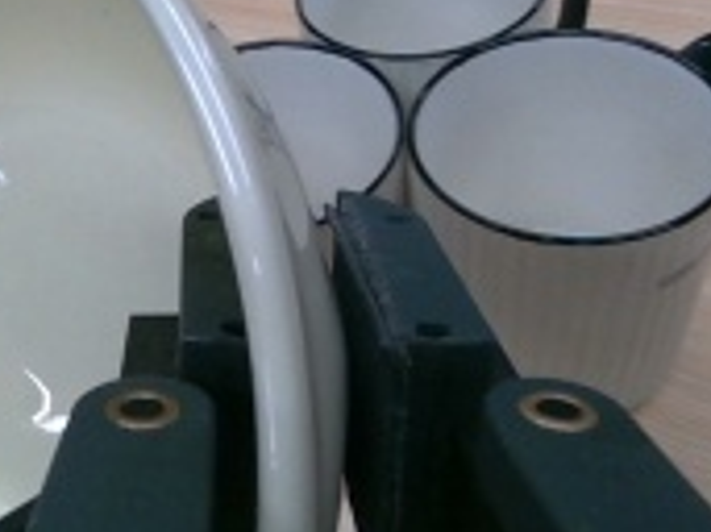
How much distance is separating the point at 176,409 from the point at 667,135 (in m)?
0.24

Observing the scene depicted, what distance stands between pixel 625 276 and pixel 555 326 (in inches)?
1.02

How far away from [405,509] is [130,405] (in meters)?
0.03

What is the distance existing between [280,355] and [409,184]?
191 mm

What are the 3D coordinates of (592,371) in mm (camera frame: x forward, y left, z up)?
(276, -67, -30)

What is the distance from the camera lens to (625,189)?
29.3cm

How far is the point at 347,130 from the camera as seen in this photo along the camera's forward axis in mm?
292

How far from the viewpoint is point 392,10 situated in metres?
0.34

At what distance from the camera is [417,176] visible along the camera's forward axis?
249mm

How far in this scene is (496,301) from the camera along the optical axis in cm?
25.8

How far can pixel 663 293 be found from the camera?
9.97 inches

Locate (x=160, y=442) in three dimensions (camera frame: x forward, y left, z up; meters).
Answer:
(0.066, 0.015, -0.013)

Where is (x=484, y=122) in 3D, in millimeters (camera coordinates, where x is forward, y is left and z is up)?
(290, -39, 45)

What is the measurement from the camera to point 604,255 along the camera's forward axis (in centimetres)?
23.4

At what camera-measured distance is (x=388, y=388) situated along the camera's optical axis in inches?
3.05

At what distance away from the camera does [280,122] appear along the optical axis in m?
0.31
